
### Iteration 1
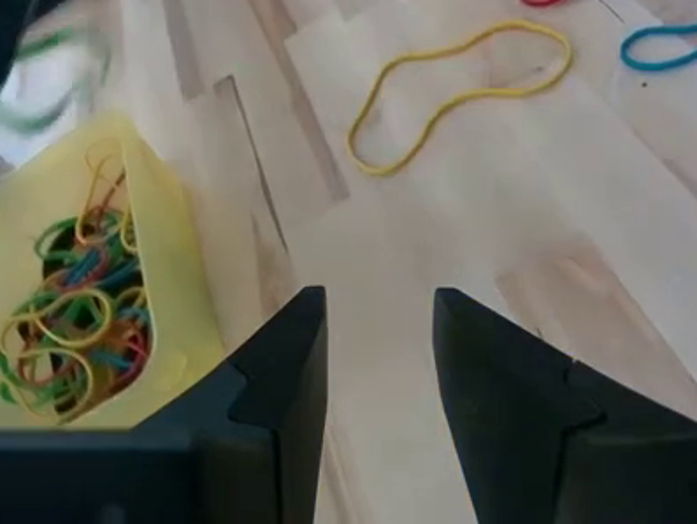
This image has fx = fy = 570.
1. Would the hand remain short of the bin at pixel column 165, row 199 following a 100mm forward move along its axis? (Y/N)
Y.

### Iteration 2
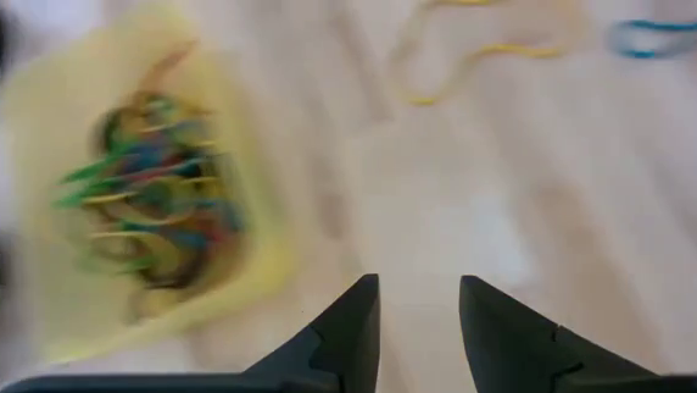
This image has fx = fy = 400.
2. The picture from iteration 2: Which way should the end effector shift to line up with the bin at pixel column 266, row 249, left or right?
left
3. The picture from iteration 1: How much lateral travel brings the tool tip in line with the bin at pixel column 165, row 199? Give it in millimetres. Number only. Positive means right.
-106
